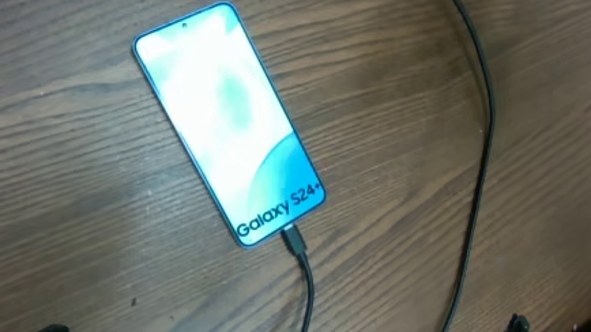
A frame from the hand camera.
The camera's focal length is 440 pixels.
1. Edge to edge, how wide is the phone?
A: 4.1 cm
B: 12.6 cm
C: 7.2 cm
C
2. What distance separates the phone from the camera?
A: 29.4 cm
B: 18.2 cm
A
